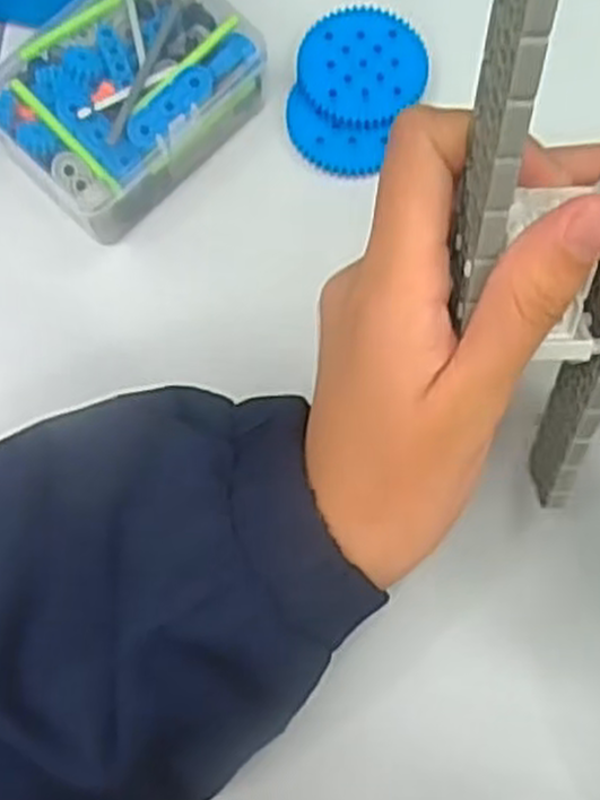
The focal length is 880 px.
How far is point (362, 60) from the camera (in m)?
0.34
